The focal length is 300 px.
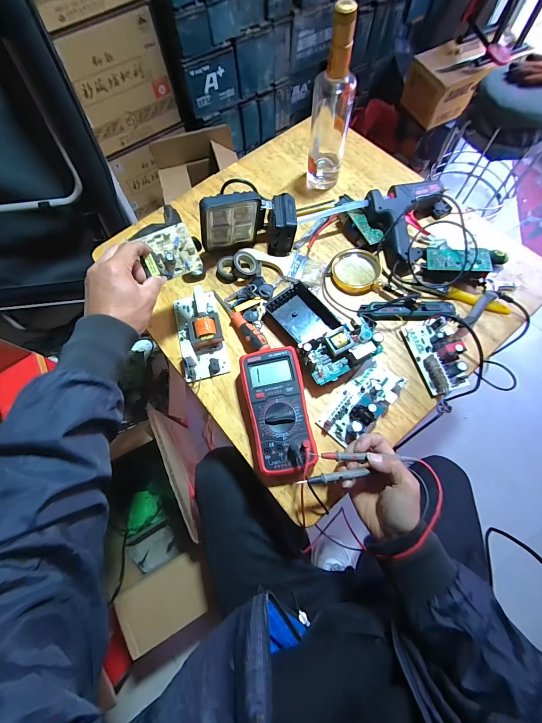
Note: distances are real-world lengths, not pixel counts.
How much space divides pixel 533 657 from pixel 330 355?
39.2cm

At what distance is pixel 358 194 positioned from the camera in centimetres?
63.6

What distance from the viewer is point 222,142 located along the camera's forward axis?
106.0 cm

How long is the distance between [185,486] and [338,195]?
715 mm

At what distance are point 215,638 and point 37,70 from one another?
0.885m

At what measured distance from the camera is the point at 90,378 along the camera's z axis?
0.999 feet

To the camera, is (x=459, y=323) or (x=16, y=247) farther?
(x=16, y=247)

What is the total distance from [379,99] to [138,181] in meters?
1.115

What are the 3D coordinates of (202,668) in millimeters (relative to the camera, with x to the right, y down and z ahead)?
(-51, 230, 222)

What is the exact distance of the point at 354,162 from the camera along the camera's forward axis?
0.674 meters

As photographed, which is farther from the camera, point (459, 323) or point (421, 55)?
point (421, 55)

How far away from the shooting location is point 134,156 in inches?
43.33

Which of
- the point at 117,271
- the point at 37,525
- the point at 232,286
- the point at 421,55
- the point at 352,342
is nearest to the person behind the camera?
the point at 37,525

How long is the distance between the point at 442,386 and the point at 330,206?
41.5 centimetres

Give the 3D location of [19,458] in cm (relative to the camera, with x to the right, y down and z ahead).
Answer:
(-22.7, 8.8, 27.0)

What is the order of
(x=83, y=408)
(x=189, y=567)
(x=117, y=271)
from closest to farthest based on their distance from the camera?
(x=83, y=408)
(x=117, y=271)
(x=189, y=567)

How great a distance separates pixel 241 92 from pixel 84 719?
4.866 ft

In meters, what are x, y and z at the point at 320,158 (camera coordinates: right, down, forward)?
(0.103, -0.424, 0.622)

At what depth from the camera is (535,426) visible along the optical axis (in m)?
1.054

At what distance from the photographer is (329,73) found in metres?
0.482

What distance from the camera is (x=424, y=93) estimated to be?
116.1cm

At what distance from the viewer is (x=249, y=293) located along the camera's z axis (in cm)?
54.6
